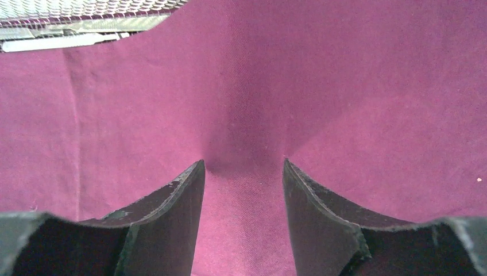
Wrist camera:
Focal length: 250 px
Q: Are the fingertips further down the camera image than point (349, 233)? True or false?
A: False.
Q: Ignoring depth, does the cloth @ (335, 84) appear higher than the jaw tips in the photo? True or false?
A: True.
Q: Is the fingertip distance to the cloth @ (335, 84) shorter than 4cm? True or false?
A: False.
